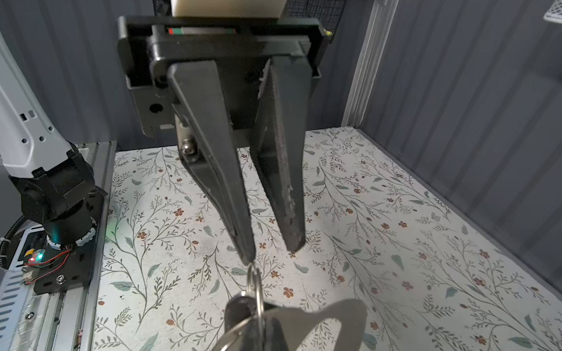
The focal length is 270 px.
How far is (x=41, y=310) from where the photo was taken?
33.9cm

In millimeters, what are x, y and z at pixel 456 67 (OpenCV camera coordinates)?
(385, -223, 621)

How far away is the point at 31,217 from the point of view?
14.22 inches

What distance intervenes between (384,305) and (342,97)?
0.629 m

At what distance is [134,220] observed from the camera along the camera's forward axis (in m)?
0.482

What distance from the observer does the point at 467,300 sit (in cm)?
44.5

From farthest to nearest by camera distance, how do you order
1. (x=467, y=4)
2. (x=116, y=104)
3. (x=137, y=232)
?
(x=116, y=104)
(x=467, y=4)
(x=137, y=232)

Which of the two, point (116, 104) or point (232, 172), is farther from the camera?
point (116, 104)

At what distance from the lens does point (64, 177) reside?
0.358m

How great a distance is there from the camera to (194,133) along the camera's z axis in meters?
0.111

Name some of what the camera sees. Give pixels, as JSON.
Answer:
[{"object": "thin metal keyring", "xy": [255, 279]}]

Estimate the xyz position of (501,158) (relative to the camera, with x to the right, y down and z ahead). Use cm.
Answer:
(44.0, -3.0, 56.4)

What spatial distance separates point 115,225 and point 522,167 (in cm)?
77.0

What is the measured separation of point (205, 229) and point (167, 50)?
41.7cm

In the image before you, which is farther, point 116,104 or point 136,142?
point 136,142

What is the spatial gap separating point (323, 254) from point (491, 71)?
1.579 feet

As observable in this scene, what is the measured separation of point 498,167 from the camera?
0.571 metres

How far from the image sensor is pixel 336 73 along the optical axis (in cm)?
82.3
